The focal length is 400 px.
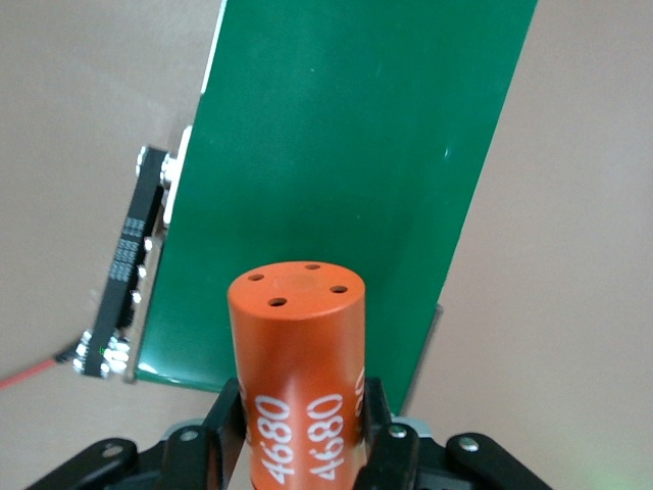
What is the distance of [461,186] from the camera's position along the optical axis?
213 mm

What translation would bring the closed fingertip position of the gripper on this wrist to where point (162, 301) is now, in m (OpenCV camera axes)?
(-0.073, -0.036, 0.033)

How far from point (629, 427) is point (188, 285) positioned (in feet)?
1.360

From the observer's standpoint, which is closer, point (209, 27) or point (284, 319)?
point (284, 319)

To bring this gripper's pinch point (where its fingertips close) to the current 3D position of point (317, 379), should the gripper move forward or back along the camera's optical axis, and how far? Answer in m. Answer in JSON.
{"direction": "back", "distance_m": 0.045}

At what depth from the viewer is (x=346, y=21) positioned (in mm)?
188

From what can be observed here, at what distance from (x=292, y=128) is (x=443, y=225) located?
0.311ft

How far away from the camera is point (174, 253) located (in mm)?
194

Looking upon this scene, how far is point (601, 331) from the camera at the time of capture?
338 millimetres

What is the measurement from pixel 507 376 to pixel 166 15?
360mm

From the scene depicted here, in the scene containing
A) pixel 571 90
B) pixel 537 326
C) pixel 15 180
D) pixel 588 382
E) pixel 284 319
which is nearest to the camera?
pixel 284 319

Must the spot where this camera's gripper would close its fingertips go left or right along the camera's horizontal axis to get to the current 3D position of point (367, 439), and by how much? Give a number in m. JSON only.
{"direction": "right", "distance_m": 0.023}

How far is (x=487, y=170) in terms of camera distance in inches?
11.48

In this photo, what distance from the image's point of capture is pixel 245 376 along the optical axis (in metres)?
0.126

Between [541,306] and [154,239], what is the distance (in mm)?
294

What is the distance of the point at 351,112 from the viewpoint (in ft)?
0.644

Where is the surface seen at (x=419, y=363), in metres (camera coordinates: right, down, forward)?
(0.052, 0.067, 0.230)

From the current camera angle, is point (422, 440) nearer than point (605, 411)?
Yes

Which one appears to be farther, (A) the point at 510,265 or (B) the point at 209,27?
(A) the point at 510,265

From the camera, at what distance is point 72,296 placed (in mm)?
253

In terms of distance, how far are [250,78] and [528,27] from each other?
145 mm

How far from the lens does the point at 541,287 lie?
1.044ft

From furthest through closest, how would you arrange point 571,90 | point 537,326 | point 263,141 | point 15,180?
1. point 537,326
2. point 571,90
3. point 15,180
4. point 263,141

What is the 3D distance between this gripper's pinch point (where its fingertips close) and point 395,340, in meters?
0.077

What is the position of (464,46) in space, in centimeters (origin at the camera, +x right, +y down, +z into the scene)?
(6.9, -10.3, 19.9)

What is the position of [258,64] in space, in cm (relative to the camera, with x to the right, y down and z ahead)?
(-3.3, -8.7, 18.5)

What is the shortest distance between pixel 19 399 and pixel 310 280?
0.248m
